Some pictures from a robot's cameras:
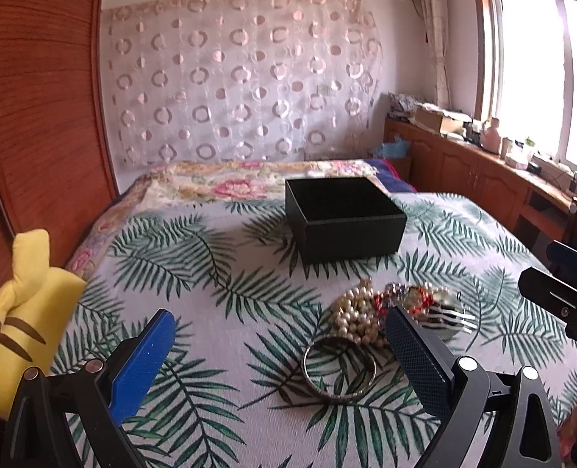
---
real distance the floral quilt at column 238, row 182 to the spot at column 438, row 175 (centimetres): 132.2
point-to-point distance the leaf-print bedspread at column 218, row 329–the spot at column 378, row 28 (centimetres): 247.1
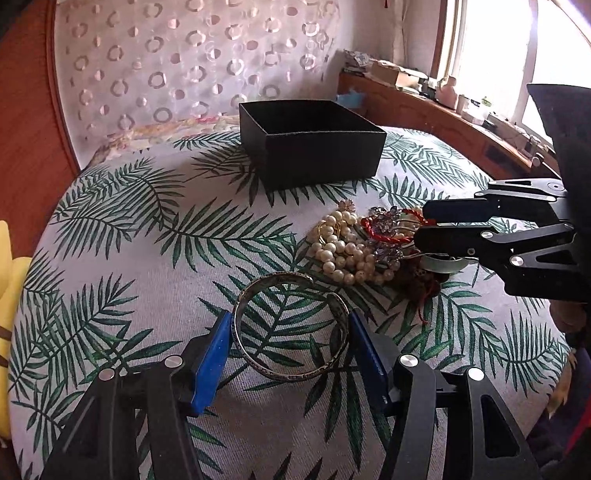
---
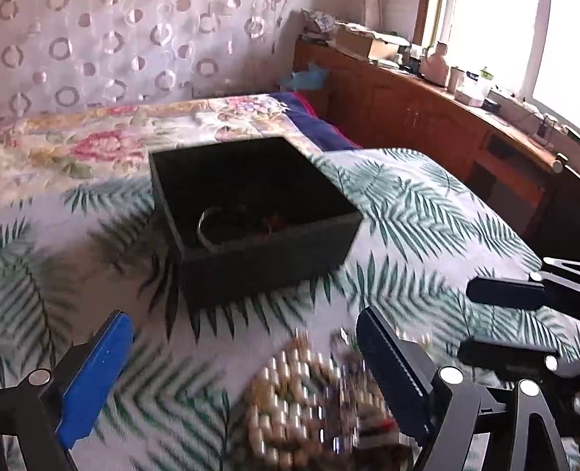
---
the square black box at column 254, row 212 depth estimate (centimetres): 26.3
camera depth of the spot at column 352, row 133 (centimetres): 175.5
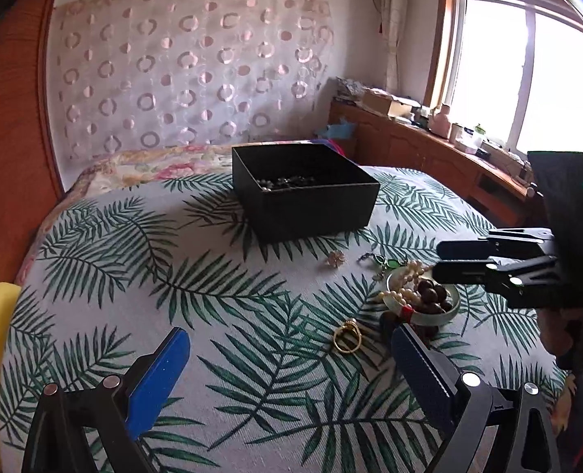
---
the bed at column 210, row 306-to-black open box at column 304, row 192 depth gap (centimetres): 4.0
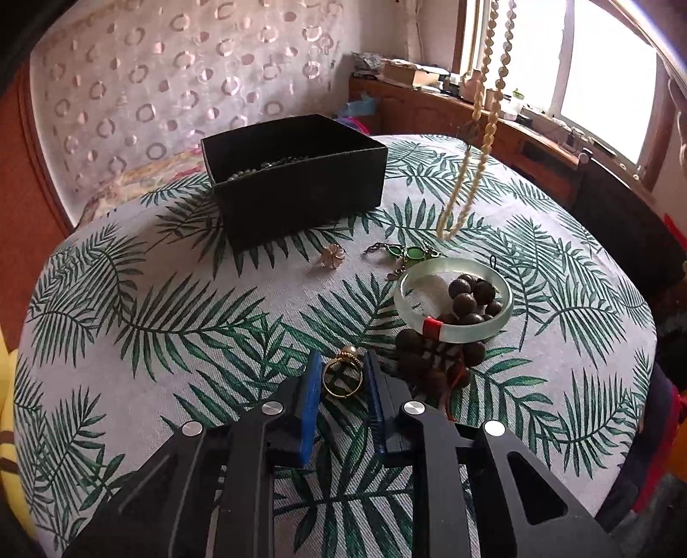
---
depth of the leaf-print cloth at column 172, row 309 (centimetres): 14.3
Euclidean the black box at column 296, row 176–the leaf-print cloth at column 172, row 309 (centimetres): 11.6
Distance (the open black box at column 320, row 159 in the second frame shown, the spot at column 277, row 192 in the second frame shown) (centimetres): 5.0
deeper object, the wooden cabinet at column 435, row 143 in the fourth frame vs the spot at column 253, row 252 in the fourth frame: wooden cabinet at column 435, row 143 in the fourth frame
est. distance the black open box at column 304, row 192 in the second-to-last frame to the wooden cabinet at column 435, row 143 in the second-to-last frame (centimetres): 142.7
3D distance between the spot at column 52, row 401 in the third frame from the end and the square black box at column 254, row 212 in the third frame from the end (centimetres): 22.0
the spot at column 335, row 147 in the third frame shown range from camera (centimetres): 108.3
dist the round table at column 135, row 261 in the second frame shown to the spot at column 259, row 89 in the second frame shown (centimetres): 205.2
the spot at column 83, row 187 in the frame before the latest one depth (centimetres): 79.7
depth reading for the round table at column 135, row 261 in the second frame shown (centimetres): 15.3
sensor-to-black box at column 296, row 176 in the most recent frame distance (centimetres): 15.4
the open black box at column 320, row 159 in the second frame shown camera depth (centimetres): 21.2
